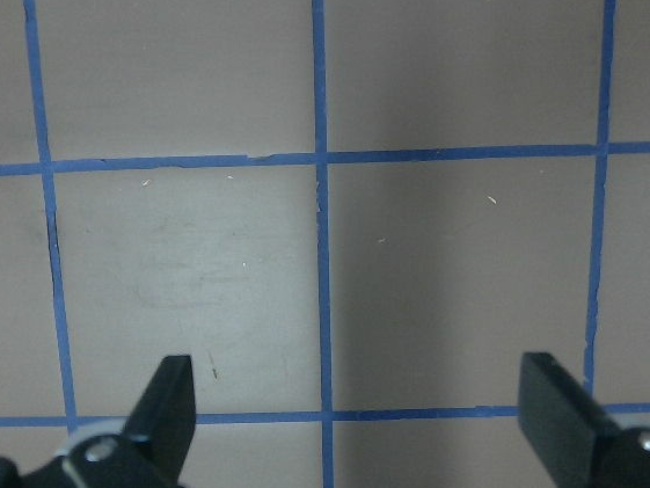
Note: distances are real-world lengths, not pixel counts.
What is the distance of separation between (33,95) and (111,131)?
75 mm

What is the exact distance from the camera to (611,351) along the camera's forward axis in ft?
1.609

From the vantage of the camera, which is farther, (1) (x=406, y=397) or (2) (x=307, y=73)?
(1) (x=406, y=397)

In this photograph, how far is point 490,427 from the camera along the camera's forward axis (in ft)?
1.628

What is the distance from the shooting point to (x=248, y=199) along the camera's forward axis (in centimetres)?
47.2

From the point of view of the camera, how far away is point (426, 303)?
1.587ft

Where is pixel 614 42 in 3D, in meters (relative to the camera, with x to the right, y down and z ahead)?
(0.247, -0.172, 0.463)

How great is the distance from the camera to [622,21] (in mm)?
461

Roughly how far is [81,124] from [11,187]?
85mm

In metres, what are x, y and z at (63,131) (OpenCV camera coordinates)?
(-0.229, -0.098, 0.462)

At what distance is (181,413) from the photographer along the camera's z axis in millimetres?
125

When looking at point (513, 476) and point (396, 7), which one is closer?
point (396, 7)

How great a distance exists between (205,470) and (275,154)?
29.8 cm

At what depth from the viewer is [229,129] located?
46.4cm

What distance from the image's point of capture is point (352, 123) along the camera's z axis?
466 millimetres

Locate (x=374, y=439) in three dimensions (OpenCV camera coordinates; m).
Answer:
(0.046, 0.180, 0.497)

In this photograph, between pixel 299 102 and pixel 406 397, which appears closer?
pixel 299 102

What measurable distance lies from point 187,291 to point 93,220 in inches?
4.09

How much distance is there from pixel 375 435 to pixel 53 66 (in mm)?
434

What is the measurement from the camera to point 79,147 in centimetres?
46.4

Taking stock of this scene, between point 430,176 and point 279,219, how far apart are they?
13.7 cm
